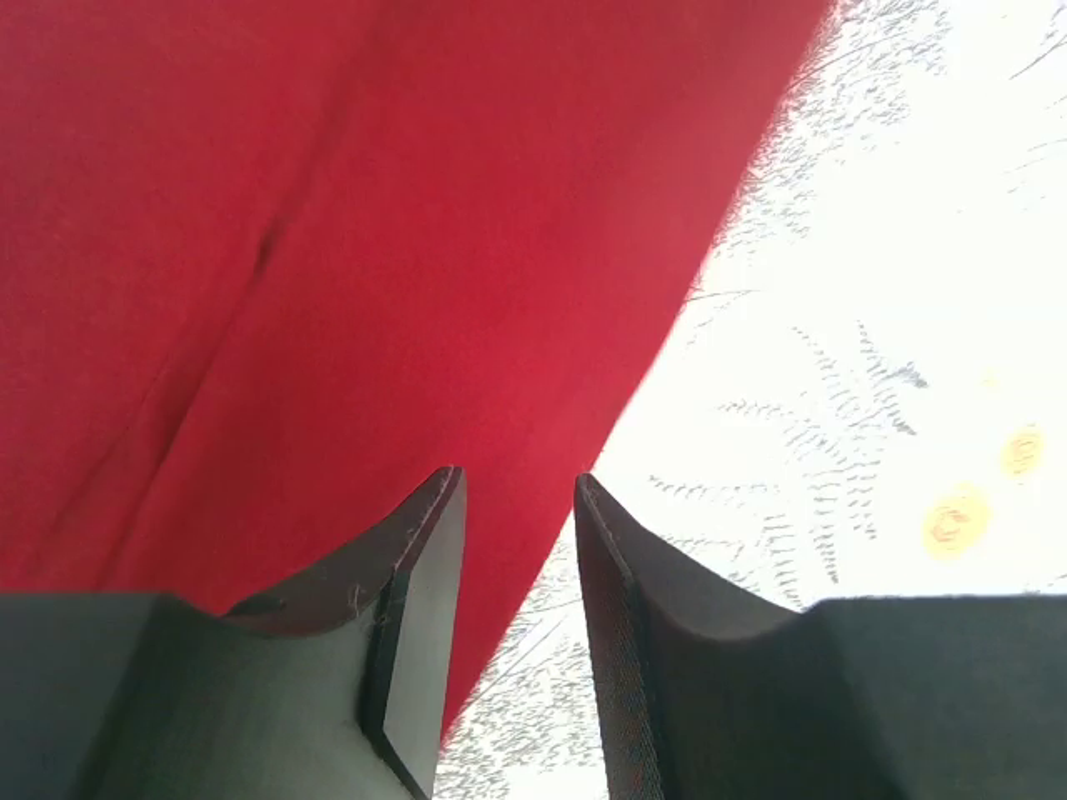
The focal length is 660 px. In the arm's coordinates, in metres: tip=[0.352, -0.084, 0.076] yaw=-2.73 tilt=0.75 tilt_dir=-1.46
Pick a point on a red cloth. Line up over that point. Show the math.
Red cloth: pixel (335, 249)
Going straight down, the gripper lands at: (468, 432)
Error right in the picture ≈ -0.038 m
Error up in the picture ≈ 0.056 m
Picture right, in the arm's axes = (cos(yaw), sin(yaw)) = (cos(-2.73), sin(-2.73)) = (-0.916, -0.400)
Picture up, in the arm's axes = (-sin(yaw), cos(yaw)) = (0.400, -0.916)
Move = error right · picture right + error up · picture up = -0.038 · (-0.916, -0.400) + 0.056 · (0.400, -0.916) = (0.057, -0.036) m
New position = tip + move = (0.352, -0.084) + (0.057, -0.036) = (0.409, -0.120) m
Length of the move = √(0.057² + (-0.036)²) = 0.067 m
Lined up before the move (within 0.02 m)? 0.067 ≥ 0.02, so no
